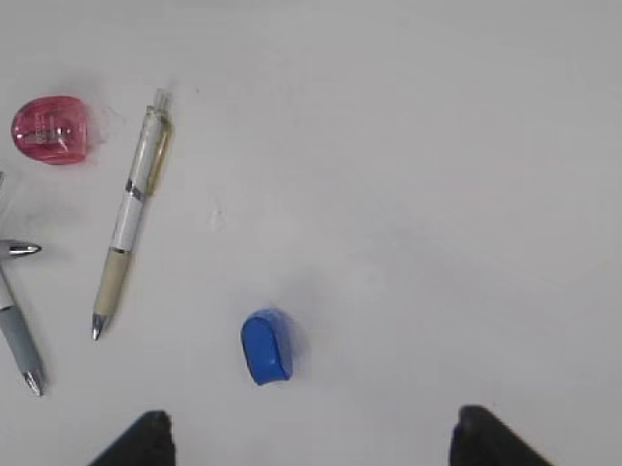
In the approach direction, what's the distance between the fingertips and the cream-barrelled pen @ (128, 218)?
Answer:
Approximately 10.2 in
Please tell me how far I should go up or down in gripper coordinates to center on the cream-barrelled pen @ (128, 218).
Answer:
Down by 1.7 in
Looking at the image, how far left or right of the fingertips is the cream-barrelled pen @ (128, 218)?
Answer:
Left by 3.9 in
